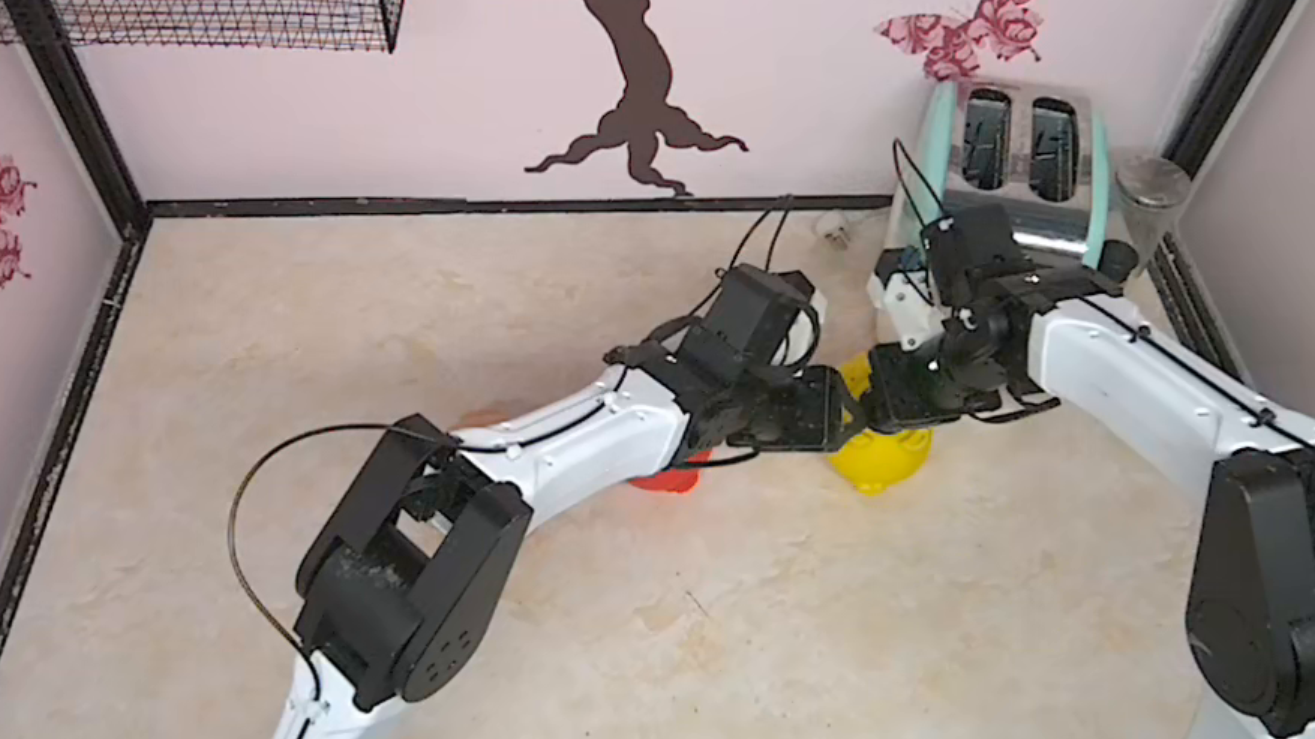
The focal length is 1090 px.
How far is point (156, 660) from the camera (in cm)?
91.5
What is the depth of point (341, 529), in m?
0.58
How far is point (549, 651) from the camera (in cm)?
90.6
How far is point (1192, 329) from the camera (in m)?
1.18
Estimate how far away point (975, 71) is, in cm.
116.9
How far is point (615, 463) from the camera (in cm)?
67.8
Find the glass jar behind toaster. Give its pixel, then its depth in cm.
(1144, 195), 104.4 cm
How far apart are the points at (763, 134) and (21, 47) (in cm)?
77.3
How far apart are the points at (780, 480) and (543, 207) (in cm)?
43.1
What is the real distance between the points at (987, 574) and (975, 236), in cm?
33.9
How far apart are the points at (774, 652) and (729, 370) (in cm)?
28.2
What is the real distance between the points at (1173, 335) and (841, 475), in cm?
40.8
